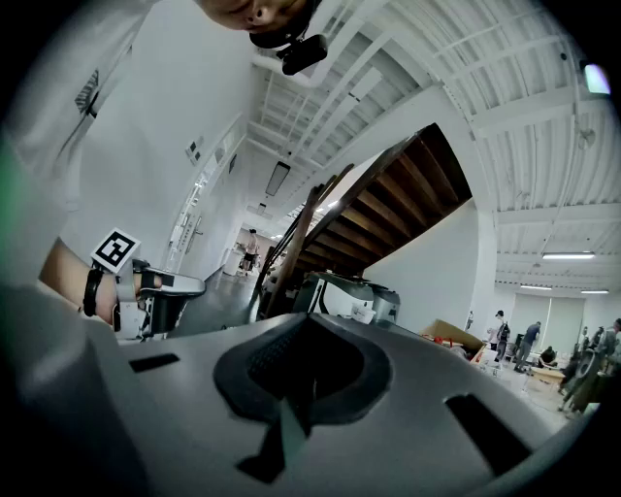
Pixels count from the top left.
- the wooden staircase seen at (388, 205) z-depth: 167.4 centimetres
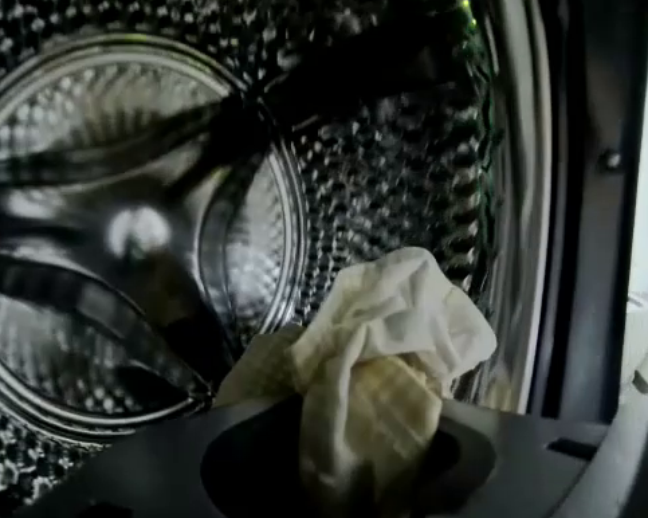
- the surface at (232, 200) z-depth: 31.1 centimetres
